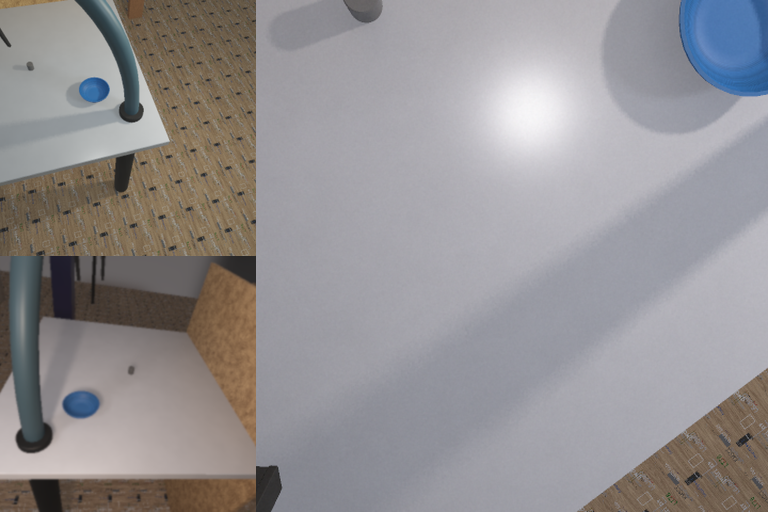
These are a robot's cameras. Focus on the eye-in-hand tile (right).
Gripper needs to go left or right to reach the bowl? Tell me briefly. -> Right, judging by the image.
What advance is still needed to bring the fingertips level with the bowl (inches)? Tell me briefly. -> 13.9 inches.
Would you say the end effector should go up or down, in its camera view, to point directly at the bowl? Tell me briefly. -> Up from the camera's view.
